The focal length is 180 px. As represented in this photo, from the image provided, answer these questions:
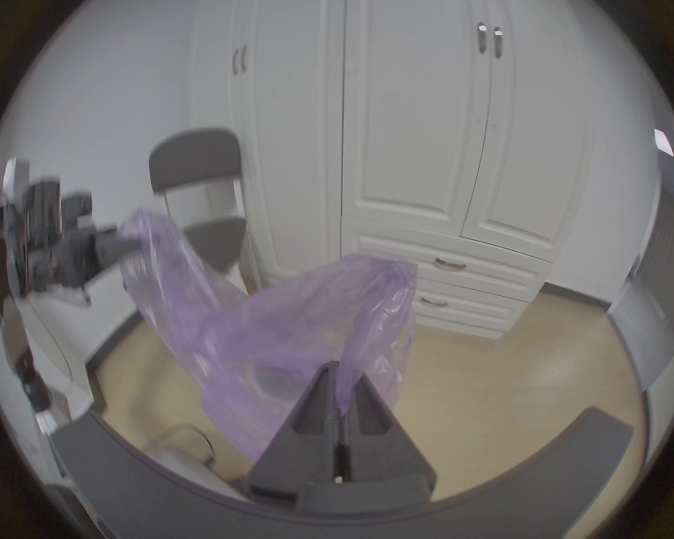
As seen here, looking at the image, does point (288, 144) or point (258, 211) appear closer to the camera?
point (288, 144)

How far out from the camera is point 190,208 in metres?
0.804

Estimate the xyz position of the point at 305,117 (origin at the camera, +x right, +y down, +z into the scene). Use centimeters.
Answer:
(-9.9, -48.0, 46.3)

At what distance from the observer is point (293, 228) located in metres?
0.726

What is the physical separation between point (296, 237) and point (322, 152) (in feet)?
1.161

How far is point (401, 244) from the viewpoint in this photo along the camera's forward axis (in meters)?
0.595

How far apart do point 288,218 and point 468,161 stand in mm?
647

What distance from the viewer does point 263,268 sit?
37.51 inches

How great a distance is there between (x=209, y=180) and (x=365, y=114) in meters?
0.615

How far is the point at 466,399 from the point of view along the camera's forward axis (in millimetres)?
478

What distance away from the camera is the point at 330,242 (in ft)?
2.291

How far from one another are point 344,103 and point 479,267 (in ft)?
2.202

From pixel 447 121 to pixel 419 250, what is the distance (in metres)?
0.398

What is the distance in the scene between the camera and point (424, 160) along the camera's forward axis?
0.431 metres

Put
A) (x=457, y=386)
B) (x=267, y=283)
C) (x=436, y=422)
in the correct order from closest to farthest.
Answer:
(x=436, y=422) < (x=457, y=386) < (x=267, y=283)

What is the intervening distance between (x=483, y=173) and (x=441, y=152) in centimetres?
13.2

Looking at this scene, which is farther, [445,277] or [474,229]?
[445,277]

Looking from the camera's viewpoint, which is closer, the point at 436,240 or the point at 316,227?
the point at 436,240

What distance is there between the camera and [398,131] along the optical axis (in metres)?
0.408

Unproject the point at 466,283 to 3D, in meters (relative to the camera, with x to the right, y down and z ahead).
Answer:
(0.470, 0.047, 0.576)

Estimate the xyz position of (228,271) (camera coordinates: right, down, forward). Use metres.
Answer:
(-0.293, 0.004, 0.449)

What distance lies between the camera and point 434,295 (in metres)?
0.658

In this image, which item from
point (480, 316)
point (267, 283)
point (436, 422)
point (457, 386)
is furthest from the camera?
point (267, 283)
